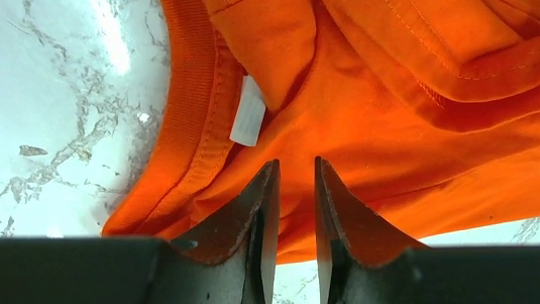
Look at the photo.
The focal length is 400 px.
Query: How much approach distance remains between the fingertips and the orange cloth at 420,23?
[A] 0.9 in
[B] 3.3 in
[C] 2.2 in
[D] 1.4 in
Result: D
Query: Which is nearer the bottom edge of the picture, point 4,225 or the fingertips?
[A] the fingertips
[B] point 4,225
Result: B
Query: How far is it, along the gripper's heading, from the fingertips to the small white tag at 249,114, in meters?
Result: 0.013 m
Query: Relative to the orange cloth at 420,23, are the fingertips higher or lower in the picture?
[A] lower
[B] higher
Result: A
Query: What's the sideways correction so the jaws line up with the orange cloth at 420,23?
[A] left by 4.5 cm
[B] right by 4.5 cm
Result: B
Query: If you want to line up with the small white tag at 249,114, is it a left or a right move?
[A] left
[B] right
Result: A
